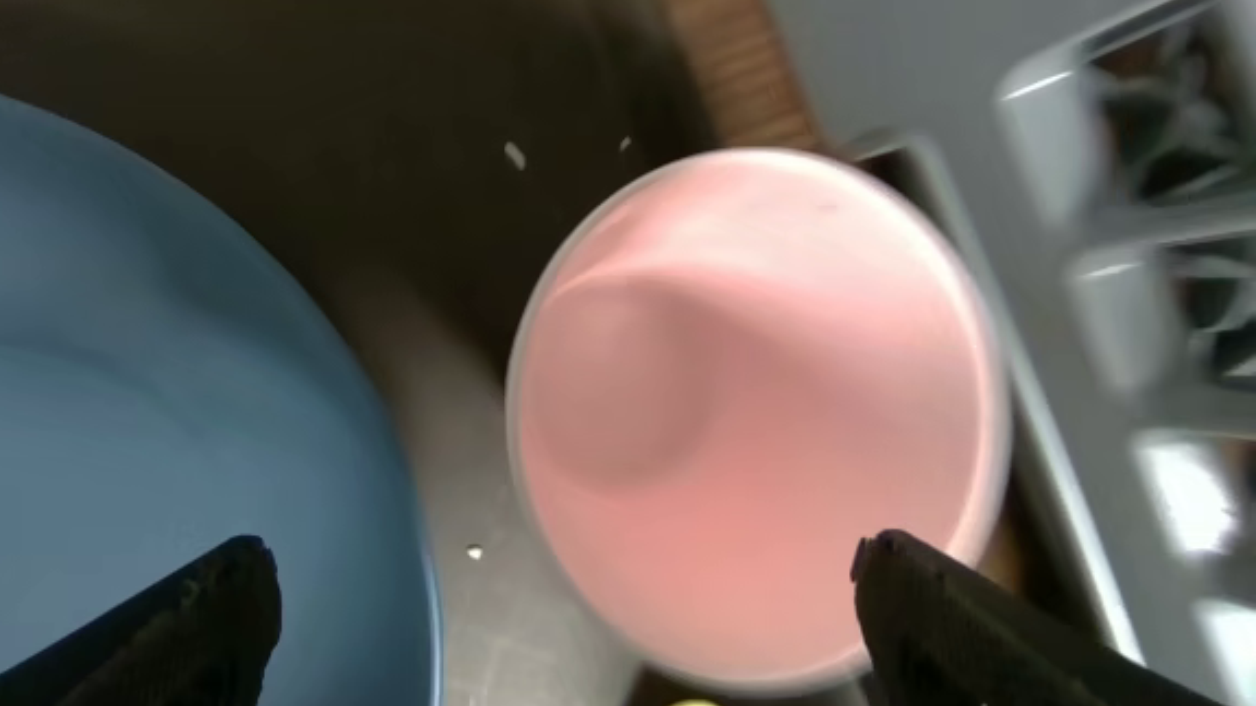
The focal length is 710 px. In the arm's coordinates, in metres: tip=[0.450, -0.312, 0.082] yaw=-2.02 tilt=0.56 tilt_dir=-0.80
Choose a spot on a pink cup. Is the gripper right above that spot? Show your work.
Pink cup: pixel (846, 387)
Where the gripper would land: (553, 570)
Offset right in the picture: about 0.056 m
Offset up in the picture: about 0.025 m
Picture right, in the arm's axes = (cos(yaw), sin(yaw)) = (cos(-2.02), sin(-2.02)) = (-0.434, -0.901)
Picture up, in the arm's axes = (-sin(yaw), cos(yaw)) = (0.901, -0.434)
Move = offset right * picture right + offset up * picture up = 0.056 * (-0.434, -0.901) + 0.025 * (0.901, -0.434) = (-0.002, -0.061) m
Goal = tip + move = (0.450, -0.312) + (-0.002, -0.061) = (0.448, -0.373) m
Length of the move = sqrt((-0.002)^2 + (-0.061)^2) = 0.061 m
Lined up (within 0.02 m)? 0.061 >= 0.02, so no
